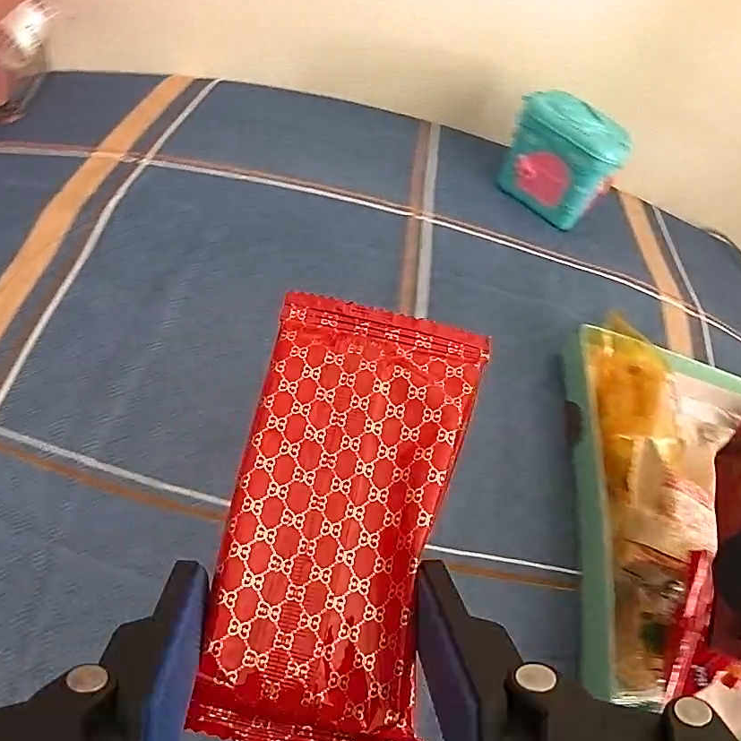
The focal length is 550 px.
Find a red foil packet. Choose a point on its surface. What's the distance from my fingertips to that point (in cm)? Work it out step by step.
Where the fingertips would meet: pixel (302, 577), depth: about 13.1 cm
Red foil packet: pixel (368, 395), depth: about 13.8 cm
Ahead = object depth - fingertip depth = 13.8 - 13.1 = 0.7 cm
Right of the fingertips: about 1.7 cm
Down from the fingertips: about -4.5 cm
Straight-line distance = sqrt(ahead^2 + right^2 + down^2) = sqrt(0.7^2 + 1.7^2 + (-4.5)^2) = 4.9 cm
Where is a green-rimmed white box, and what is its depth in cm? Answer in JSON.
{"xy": [598, 633], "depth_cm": 21.1}
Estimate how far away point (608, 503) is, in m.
0.231
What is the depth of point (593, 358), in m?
0.275
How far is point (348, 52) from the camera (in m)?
0.390
